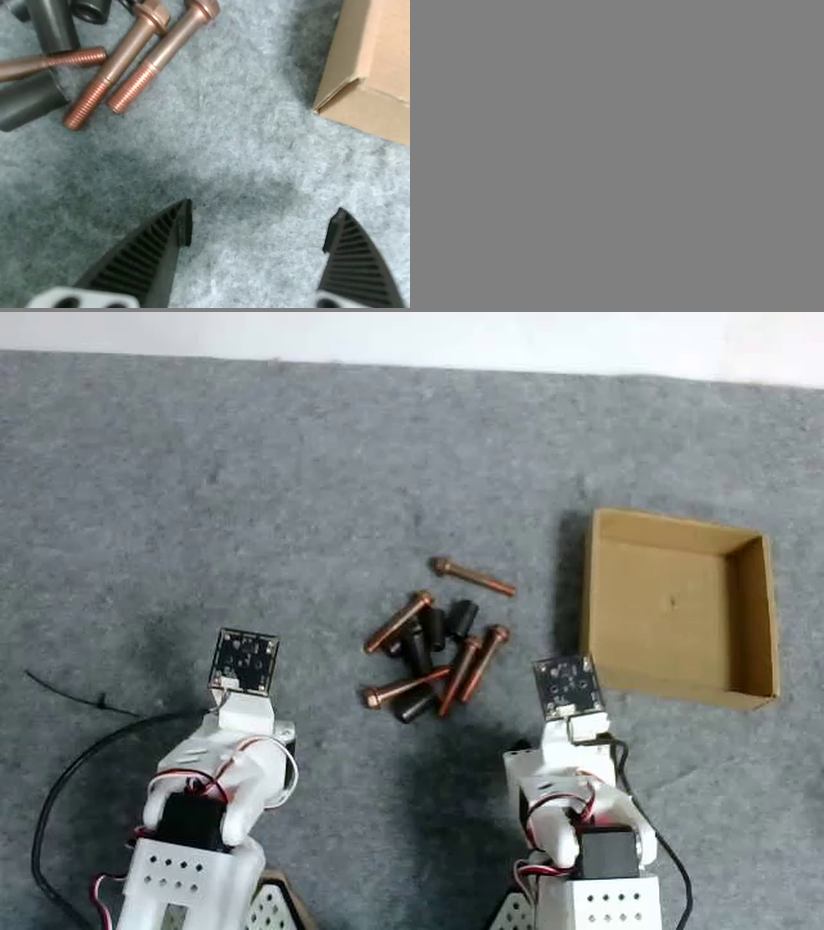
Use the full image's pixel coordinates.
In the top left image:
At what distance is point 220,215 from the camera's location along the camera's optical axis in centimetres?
13.3

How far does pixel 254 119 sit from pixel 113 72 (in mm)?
70

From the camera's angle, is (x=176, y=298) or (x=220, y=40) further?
(x=220, y=40)

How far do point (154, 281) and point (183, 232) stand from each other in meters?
0.030

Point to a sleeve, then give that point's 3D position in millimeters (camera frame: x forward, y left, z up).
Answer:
[29, 98], at (123, 78, 23)

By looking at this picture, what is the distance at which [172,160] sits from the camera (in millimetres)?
136

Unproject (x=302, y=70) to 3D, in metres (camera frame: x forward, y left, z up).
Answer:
(0.148, -0.046, 0.043)

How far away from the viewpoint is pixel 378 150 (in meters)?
0.143

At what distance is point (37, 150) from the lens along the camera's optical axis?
134 mm

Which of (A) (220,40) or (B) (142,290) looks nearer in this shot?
(B) (142,290)

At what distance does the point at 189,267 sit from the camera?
0.423ft

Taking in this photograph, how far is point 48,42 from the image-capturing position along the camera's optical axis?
0.129 metres

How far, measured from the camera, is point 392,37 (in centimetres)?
15.4

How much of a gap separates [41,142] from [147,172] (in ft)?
0.167

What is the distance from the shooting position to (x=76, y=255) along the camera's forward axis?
0.127 metres

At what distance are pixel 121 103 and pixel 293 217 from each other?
97 millimetres

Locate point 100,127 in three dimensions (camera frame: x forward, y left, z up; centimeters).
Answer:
(13.7, 5.3, 1.2)

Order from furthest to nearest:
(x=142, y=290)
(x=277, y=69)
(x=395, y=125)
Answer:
1. (x=277, y=69)
2. (x=395, y=125)
3. (x=142, y=290)
